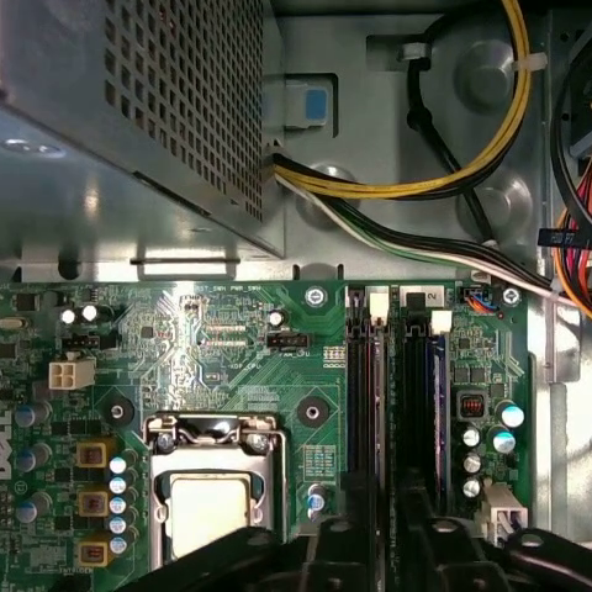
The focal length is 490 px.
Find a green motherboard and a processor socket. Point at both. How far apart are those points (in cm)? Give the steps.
Green motherboard: at (85, 375), depth ~ 18.1 cm
Processor socket: at (216, 465), depth ~ 17.9 cm
Difference in the image plane ~ 5.9 cm
Depth difference = 18.1 - 17.9 = 0.2 cm
Straight-line distance = sqrt(difference in the image plane**2 + depth difference**2) = sqrt(5.9**2 + 0.2**2) = 5.9 cm
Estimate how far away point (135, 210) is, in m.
0.10
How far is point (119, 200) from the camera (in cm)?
8.6
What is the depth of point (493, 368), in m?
0.18
